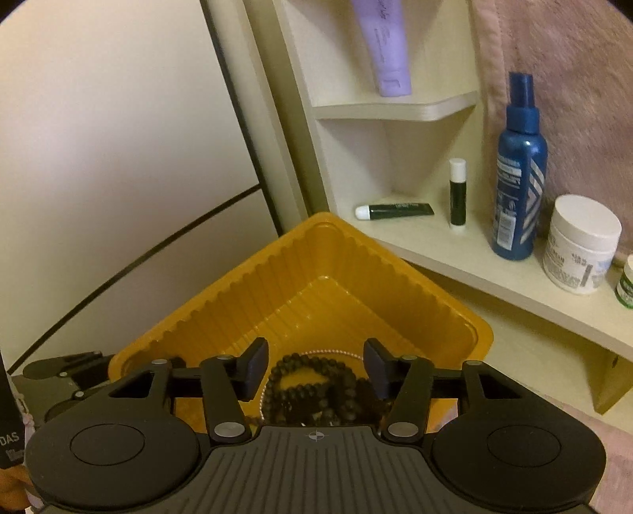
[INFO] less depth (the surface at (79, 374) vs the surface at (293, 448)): surface at (293, 448)
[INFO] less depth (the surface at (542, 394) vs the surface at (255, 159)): surface at (542, 394)
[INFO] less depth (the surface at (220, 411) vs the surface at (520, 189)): surface at (220, 411)
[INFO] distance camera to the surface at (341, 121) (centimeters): 25.8
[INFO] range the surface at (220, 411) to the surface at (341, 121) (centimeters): 27.1
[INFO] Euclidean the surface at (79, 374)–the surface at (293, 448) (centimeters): 23.3
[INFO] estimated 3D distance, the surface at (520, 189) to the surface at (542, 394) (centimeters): 18.8
